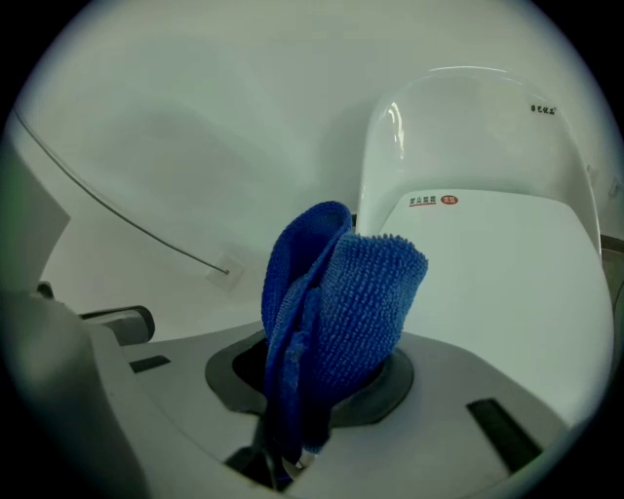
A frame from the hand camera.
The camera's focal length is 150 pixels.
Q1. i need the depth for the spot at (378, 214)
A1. 8.1 in.

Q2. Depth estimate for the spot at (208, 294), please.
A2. 14.6 in.

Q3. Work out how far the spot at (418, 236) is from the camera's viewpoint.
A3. 5.9 in.

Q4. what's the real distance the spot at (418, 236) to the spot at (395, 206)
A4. 2.6 in.

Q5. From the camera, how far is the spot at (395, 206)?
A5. 7.8 in.

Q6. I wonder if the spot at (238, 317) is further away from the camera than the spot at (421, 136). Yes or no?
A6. Yes.

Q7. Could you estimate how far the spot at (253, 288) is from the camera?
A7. 19.2 in.

